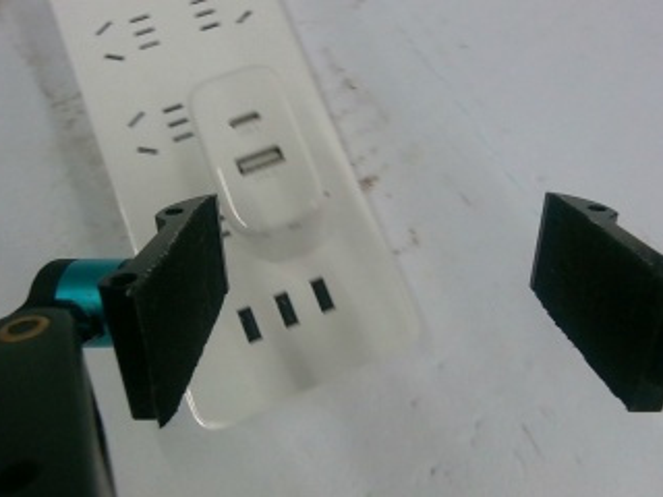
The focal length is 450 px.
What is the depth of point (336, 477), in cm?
18.0
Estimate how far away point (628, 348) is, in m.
0.080
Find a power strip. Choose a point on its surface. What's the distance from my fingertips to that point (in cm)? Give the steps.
Where the fingertips would meet: at (379, 274), depth ~ 11.2 cm
Power strip: at (210, 121), depth ~ 17.5 cm
Forward = object depth - fingertip depth = 17.5 - 11.2 = 6.3 cm
Right of the fingertips ~ -6.1 cm
Down from the fingertips ~ -5.6 cm
Distance = sqrt(forward**2 + right**2 + down**2) = sqrt(6.3**2 + (-6.1)**2 + (-5.6)**2) = 10.4 cm
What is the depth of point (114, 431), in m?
0.177
